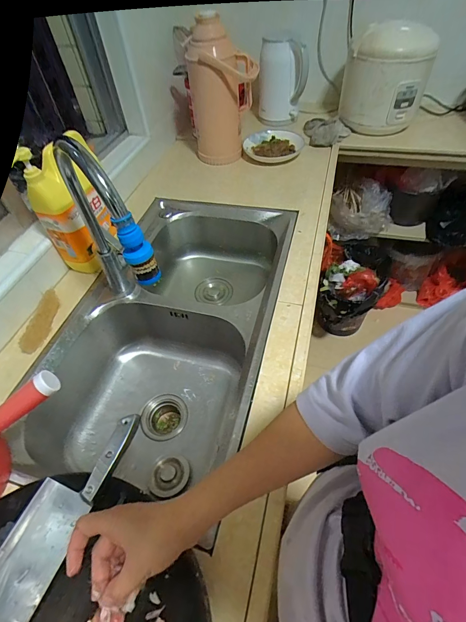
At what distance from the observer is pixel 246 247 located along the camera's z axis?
0.985m

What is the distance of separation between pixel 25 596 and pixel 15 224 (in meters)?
0.671

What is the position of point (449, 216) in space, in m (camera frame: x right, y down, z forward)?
(0.864, -0.377, 1.307)

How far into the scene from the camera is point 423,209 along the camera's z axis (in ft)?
4.223

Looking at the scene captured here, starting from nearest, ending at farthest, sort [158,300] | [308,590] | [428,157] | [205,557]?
1. [308,590]
2. [205,557]
3. [158,300]
4. [428,157]

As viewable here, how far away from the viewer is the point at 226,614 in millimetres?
391

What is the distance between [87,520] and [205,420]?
0.431 meters

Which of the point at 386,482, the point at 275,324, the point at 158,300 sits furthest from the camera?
the point at 158,300

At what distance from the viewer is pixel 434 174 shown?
1.121 meters

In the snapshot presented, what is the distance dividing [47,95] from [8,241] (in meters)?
0.652

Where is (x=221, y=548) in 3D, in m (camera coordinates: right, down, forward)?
(-0.015, 0.310, 0.429)

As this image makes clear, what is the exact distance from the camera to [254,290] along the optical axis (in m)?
0.967

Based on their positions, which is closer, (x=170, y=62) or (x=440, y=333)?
(x=440, y=333)

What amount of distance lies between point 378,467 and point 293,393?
1.097 ft

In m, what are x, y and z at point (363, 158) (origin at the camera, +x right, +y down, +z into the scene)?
(0.448, -0.524, 1.117)

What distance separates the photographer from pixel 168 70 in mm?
1123

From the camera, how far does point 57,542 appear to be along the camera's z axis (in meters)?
0.409

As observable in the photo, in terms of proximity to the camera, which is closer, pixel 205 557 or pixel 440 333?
pixel 440 333

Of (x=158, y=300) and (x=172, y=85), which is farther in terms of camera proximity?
(x=172, y=85)

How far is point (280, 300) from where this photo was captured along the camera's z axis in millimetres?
688

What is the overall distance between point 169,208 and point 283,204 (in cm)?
34.7

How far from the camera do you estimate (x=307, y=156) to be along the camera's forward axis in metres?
1.087

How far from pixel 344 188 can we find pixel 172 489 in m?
1.215
